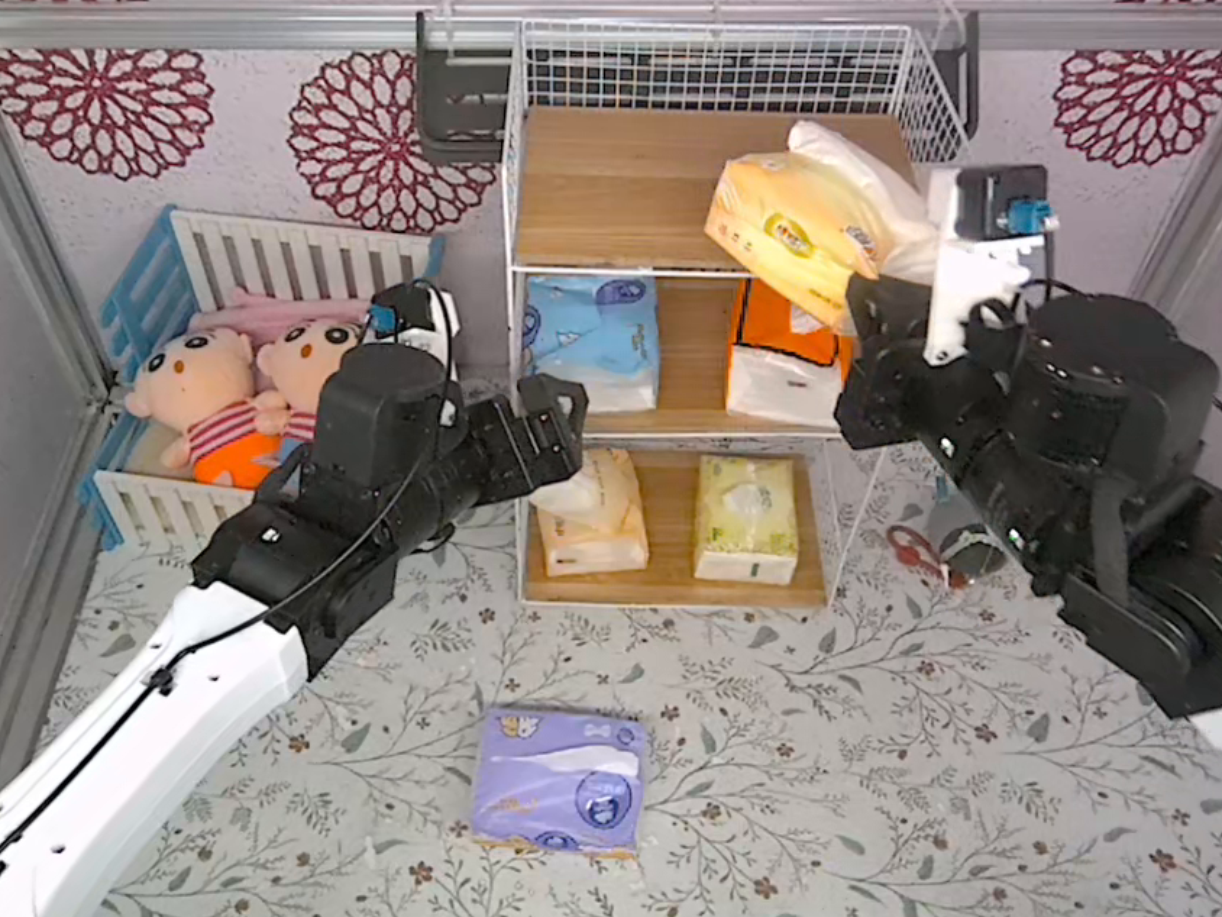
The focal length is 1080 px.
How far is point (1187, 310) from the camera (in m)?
1.168
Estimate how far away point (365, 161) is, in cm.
107.9
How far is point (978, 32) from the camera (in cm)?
92.4
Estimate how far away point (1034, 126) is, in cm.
106.1
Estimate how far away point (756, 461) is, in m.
1.080
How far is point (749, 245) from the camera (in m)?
0.656
